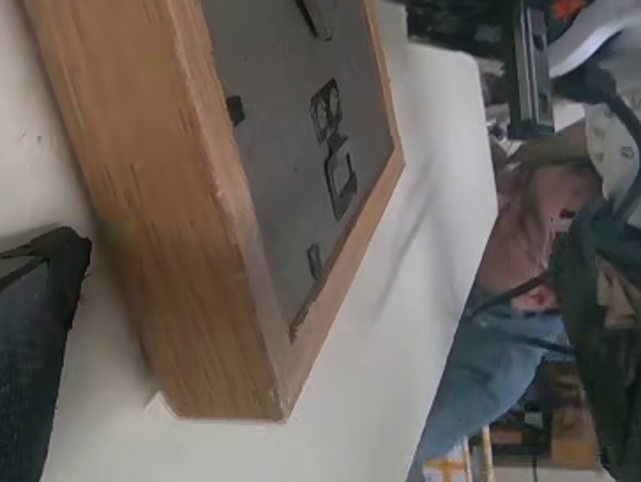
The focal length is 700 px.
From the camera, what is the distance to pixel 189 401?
0.11 metres

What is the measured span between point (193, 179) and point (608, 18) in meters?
0.18

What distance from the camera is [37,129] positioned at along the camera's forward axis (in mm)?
93

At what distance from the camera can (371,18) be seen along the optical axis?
0.657 feet

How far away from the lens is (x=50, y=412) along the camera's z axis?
0.270ft

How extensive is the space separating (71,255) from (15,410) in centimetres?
2.1

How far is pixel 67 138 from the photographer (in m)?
0.10

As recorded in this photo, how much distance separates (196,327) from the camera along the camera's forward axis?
10.3 centimetres

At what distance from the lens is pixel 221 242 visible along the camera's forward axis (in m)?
0.10

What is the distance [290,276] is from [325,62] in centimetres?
5.3

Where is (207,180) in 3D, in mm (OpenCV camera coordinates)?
(-15, -8, 93)

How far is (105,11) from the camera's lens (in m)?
0.09

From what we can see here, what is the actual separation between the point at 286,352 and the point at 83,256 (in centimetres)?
3.7

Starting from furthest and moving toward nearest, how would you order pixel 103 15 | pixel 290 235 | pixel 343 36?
pixel 343 36 > pixel 290 235 > pixel 103 15

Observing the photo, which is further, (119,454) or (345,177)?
(345,177)

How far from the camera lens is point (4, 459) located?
7.0 centimetres

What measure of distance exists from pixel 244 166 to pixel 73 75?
2.8 cm

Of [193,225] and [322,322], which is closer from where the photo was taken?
[193,225]

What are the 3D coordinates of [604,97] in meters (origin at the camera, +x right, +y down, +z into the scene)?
(0.103, -0.052, 0.259)

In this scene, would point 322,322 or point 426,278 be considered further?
point 426,278

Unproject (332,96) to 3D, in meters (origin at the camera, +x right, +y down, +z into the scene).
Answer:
(0.003, -0.032, 0.153)

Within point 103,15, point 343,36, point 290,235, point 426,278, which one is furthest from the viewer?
point 426,278

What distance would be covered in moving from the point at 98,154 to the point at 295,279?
42 mm
